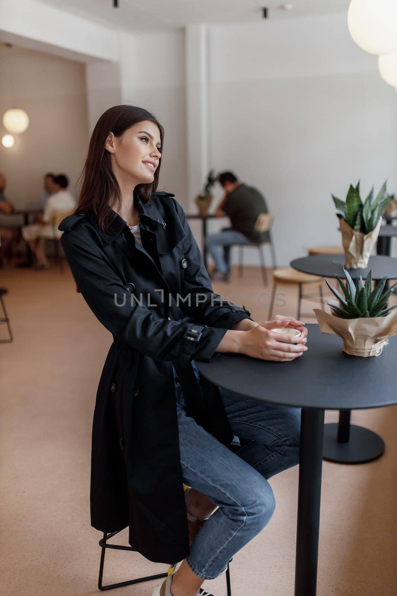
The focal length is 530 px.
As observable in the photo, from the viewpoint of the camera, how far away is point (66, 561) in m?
1.59

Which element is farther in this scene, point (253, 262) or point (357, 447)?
point (253, 262)

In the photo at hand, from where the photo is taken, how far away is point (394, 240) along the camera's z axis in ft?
18.0

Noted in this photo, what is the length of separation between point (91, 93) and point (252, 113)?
182cm

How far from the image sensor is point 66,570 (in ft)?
5.10

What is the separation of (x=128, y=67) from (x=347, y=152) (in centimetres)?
256

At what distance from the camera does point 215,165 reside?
607 cm

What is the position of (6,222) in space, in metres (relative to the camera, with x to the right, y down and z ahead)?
(-2.18, -0.85, 5.99)

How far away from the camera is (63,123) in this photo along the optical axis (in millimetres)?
5168

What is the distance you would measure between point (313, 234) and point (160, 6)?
8.97 feet

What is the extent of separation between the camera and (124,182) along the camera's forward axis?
1376 mm

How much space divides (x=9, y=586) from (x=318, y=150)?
509cm

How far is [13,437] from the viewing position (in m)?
2.37

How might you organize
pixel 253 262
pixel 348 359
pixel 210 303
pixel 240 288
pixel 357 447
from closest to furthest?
pixel 348 359 → pixel 210 303 → pixel 357 447 → pixel 240 288 → pixel 253 262

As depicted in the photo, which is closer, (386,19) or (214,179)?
(386,19)

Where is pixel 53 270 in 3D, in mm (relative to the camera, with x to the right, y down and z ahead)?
(-1679, -317, 6141)

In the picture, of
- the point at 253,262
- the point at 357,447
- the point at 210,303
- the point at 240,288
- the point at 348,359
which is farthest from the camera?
the point at 253,262

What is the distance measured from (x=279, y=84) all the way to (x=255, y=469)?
509cm

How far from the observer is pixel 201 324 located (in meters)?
1.41

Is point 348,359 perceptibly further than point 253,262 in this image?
No

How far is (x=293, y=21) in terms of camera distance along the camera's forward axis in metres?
5.36

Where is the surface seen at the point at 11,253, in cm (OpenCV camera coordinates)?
(-228, -54, 646)

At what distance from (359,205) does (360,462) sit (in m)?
1.04
